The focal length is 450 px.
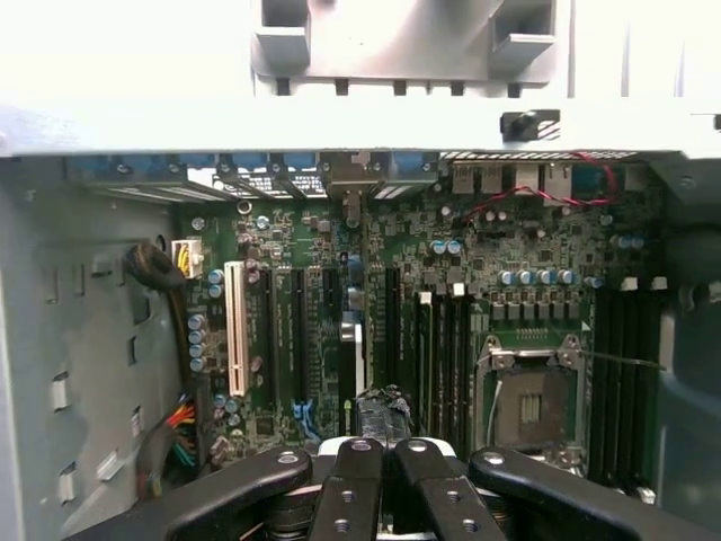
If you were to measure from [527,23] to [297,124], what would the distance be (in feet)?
0.708

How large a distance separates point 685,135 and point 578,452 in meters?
0.242

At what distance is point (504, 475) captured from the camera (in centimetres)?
9.5

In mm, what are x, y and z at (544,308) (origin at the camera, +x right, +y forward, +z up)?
(124, 295, -22)

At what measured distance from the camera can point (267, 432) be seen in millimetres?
301

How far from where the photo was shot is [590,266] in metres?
0.299

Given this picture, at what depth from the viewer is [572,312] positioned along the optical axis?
0.296 m

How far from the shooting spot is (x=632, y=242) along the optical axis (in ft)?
0.959

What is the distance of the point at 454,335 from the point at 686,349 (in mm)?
152

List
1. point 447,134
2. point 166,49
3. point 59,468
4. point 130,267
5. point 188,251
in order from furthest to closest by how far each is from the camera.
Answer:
point 166,49, point 188,251, point 130,267, point 59,468, point 447,134

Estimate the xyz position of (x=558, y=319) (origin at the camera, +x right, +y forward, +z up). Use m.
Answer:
(0.136, 0.302, -0.030)

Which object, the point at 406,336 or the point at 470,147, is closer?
the point at 470,147

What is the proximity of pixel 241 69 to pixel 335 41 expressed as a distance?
2.57 inches

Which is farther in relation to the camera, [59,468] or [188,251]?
[188,251]

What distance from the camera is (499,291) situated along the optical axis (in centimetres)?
29.8

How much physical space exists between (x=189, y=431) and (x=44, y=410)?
12.0cm

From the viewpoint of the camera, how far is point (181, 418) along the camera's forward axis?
263 millimetres

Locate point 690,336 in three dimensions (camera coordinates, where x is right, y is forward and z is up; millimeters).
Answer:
(214, 284, -39)

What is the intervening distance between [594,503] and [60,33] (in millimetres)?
373

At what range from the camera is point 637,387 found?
307 mm

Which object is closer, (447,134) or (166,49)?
(447,134)

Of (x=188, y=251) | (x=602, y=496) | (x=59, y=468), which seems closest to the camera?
(x=602, y=496)

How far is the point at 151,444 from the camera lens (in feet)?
0.777
